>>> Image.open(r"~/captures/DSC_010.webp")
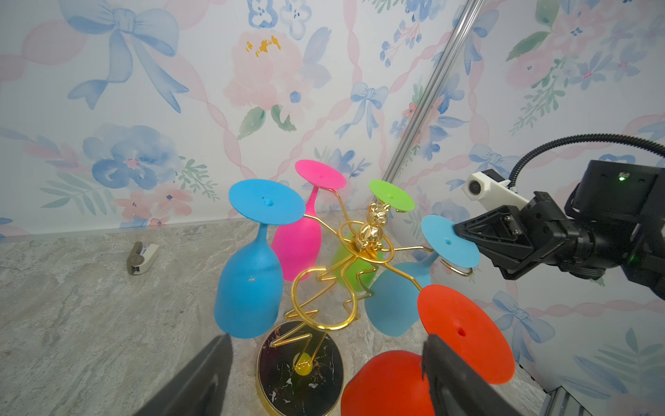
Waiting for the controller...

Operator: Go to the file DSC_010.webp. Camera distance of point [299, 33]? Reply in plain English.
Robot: About 20.0 inches from the camera.
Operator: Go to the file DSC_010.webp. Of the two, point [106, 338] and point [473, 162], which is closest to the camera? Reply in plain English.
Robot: Point [106, 338], it seems.
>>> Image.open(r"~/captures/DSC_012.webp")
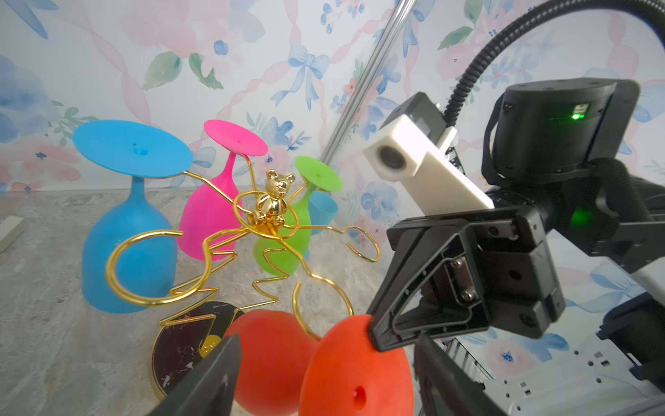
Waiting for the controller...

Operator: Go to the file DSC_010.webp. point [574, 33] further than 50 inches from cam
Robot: Nope
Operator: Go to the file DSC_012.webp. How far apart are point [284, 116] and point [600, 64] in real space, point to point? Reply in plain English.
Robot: Approximately 28.9 inches.
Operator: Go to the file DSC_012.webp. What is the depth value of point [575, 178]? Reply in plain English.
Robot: I'd say 6.8 inches.
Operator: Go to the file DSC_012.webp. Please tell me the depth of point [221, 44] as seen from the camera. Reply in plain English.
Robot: Close to 19.4 inches.
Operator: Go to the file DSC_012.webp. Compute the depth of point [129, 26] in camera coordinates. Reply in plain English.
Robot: About 15.5 inches from the camera.
